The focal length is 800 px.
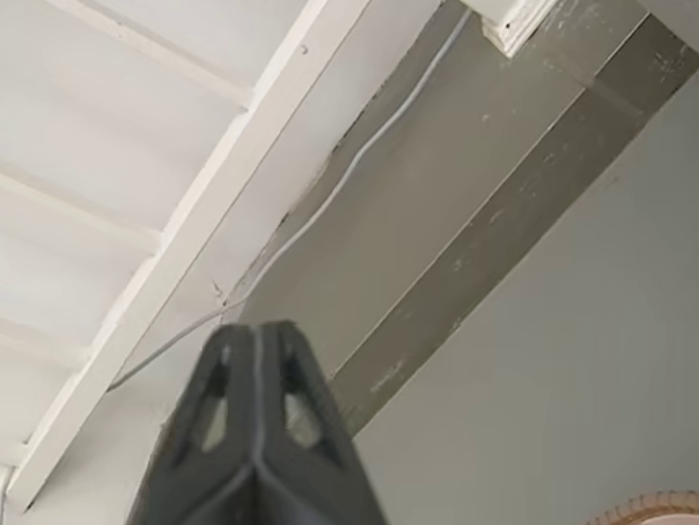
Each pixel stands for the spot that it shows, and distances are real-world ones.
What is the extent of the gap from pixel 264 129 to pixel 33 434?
0.526 m

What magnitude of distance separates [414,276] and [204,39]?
42.6cm

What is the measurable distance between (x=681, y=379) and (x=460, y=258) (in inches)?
8.74

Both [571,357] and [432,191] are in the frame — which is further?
[432,191]

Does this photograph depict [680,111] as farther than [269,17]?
No

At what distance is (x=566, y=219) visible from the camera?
73.3 centimetres

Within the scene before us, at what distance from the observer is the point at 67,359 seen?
90.0 centimetres

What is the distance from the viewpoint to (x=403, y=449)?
784 mm

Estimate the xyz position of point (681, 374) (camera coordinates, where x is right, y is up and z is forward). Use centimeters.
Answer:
(22.5, -7.7, 58.3)

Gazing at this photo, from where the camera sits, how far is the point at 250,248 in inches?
43.05

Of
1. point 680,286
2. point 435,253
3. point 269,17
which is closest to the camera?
point 680,286

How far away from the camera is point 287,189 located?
3.479 ft

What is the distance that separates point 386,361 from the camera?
802mm

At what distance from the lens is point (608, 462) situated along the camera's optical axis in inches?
23.62

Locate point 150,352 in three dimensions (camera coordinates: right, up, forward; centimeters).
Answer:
(-28.3, -13.0, 110.9)

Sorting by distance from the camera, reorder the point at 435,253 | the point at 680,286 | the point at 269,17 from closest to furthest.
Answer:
1. the point at 680,286
2. the point at 435,253
3. the point at 269,17

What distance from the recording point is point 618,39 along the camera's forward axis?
2.181 ft

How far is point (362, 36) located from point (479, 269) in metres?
0.364

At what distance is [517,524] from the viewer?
0.641 metres

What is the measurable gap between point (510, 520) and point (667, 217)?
0.263 meters

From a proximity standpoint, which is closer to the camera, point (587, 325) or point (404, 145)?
point (587, 325)

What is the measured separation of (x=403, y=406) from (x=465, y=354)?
3.51 inches

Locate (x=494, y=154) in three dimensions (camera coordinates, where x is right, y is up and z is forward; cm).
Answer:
(12.5, 9.5, 73.4)
